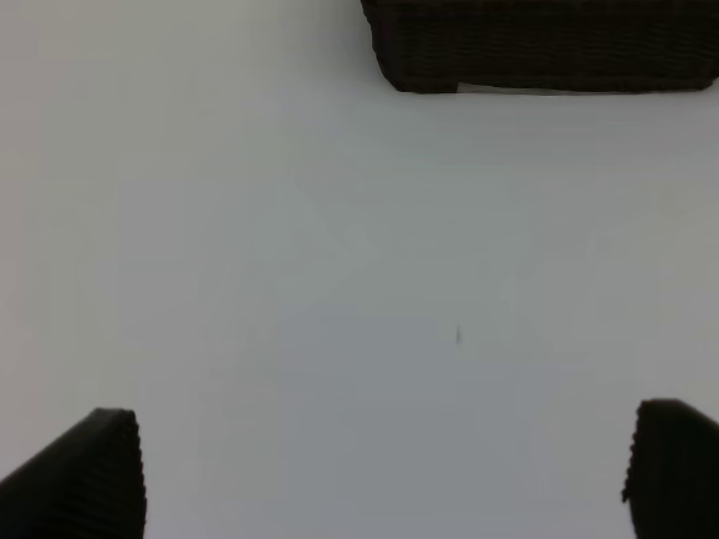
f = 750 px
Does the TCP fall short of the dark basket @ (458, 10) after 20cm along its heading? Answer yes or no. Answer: Yes.
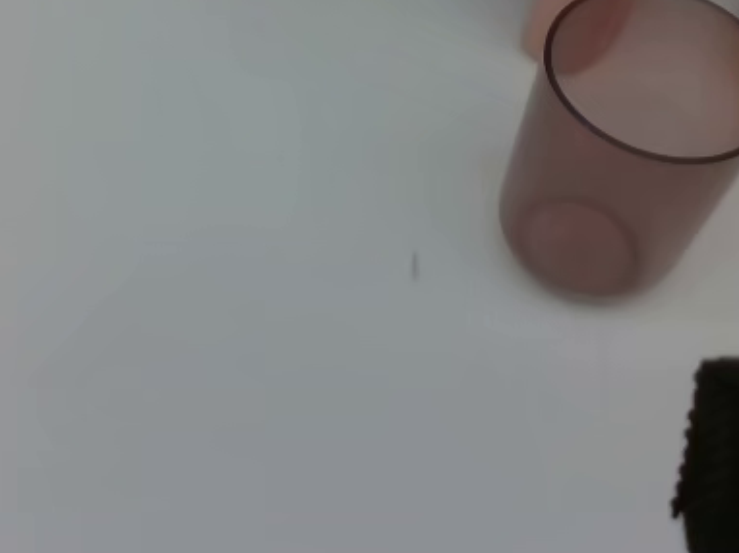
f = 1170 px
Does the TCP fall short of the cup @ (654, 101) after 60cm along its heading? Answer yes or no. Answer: No.
